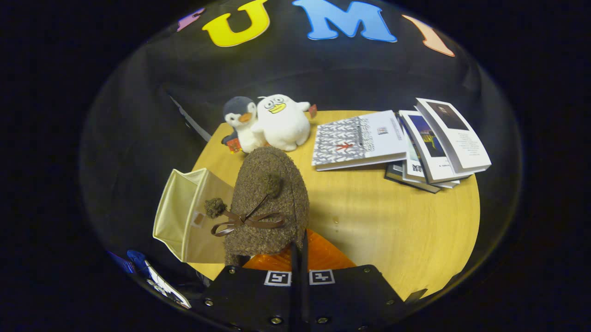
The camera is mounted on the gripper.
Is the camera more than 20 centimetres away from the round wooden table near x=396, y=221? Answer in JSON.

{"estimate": true}

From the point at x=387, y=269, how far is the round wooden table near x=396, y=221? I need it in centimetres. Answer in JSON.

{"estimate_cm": 13.8}

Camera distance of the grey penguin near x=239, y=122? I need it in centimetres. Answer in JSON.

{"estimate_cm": 38.5}

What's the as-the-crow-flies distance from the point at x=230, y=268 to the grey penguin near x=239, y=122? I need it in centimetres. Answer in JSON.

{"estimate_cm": 41.1}

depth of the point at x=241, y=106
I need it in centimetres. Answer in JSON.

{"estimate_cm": 35.7}

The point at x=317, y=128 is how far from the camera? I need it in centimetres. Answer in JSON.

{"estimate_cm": 47.5}

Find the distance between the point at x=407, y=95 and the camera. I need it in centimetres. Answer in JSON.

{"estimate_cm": 43.7}

